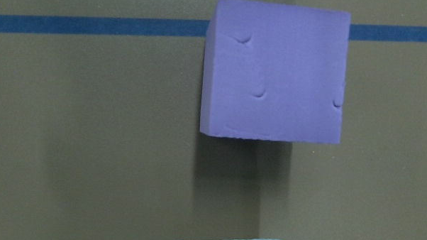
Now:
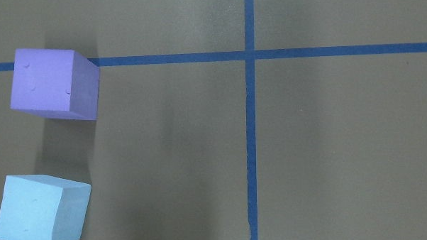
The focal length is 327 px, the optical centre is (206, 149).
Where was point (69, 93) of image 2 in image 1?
[338, 106]
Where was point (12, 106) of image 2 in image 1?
[212, 131]
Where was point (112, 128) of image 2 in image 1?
[319, 152]
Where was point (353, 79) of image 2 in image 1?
out of view
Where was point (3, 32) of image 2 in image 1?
out of view
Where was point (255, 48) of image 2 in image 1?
out of view
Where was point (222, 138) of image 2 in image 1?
out of view
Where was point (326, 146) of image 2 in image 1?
out of view
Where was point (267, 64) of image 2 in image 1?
out of view
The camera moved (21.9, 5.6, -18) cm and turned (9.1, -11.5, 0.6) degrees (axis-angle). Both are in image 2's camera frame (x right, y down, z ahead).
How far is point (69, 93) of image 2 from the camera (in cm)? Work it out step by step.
Same point in image 1: (338, 106)
Lens distortion: small
Corrected for the turn = (338, 106) rotated by (-9.1, 11.5, -0.6) degrees = (420, 155)
Parallax in x = 420 - 69 = 351 px
Pixels from centre = 420 - 206 = 214 px
Depth = (focal length * move right - pixels from centre * move ahead) / parallax = (327 * 21.9 - 214 * (-18)) / 351 = (7161.3 - (-3852)) / 351 = 11013.3 / 351 = 31.4 cm
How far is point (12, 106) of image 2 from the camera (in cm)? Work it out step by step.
Same point in image 1: (212, 131)
Lens distortion: small
Corrected for the turn = (212, 131) rotated by (-9.1, 11.5, -0.6) degrees = (279, 183)
Parallax in x = 279 - 12 = 267 px
Pixels from centre = 279 - 206 = 73 px
Depth = (focal length * move right - pixels from centre * move ahead) / parallax = (327 * 21.9 - 73 * (-18)) / 267 = (7161.3 - (-1314)) / 267 = 8475.3 / 267 = 31.7 cm
